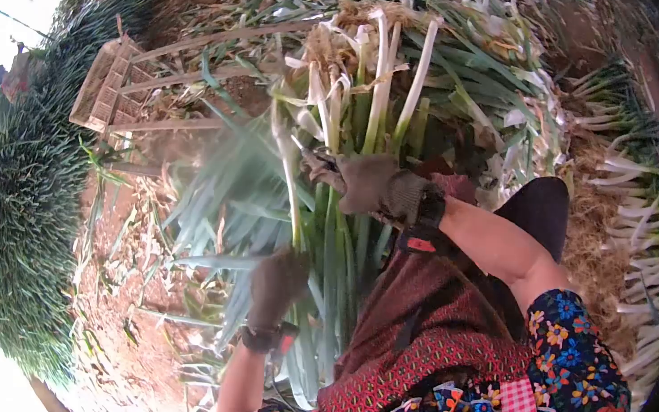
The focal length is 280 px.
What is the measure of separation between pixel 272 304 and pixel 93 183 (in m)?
1.501

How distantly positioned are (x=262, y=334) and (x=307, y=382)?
14.5cm

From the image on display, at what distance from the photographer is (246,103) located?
103.6 cm

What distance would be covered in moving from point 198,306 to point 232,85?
0.934 m

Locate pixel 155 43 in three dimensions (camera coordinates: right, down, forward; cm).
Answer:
(-105.7, -103.2, 124.8)

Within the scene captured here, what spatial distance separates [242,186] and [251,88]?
0.647 metres

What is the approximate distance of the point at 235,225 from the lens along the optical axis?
0.602 metres

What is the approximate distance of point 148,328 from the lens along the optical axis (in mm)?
973

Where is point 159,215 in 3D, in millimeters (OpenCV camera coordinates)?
(-715, 51, 1010)

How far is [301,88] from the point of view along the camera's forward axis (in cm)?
63.1

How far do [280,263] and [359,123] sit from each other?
34.4 cm

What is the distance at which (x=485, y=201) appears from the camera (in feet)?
2.307

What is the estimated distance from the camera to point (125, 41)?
903 millimetres

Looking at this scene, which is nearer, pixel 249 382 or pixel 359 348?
pixel 249 382

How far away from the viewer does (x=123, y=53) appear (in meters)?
0.909

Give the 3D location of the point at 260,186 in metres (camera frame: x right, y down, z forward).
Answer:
(-0.151, -0.042, 0.587)

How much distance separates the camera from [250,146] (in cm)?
61.0

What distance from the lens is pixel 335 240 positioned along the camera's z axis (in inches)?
19.66

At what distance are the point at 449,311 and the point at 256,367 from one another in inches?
11.82
